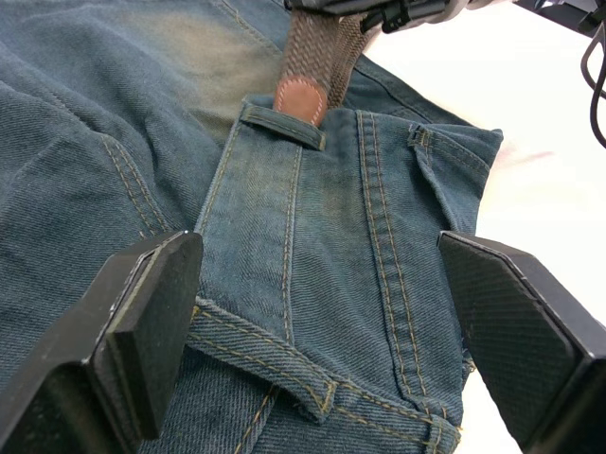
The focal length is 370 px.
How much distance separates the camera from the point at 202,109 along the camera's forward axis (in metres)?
0.222

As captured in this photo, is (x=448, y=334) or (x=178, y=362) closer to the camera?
(x=178, y=362)

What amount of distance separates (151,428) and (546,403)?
2.82 inches

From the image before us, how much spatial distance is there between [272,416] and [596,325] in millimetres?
96

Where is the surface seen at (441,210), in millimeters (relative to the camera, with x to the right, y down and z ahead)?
(75, -8, 199)

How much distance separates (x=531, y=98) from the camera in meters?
0.324

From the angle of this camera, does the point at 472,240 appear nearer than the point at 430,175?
Yes

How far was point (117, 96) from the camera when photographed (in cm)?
19.9

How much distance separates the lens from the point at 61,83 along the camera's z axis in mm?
197

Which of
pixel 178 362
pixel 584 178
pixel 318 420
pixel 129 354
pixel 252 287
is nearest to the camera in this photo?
pixel 129 354

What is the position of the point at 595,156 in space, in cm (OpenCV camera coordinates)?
(23.4, -5.5, 29.3)

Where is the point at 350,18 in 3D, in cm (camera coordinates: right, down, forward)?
(3.3, -14.0, 24.9)

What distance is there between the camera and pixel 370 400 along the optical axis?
5.11 inches

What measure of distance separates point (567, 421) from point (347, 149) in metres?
0.177

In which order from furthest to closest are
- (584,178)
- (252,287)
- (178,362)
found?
1. (584,178)
2. (252,287)
3. (178,362)

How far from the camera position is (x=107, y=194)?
147 millimetres

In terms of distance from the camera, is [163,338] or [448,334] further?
[448,334]

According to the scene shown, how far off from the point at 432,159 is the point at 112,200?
0.576 feet

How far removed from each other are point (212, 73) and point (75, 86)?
0.085 metres

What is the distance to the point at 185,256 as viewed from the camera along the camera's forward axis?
87mm

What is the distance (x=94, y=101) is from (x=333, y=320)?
0.536ft

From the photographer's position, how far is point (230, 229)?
0.162 meters

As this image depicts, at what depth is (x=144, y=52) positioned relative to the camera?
0.238 m
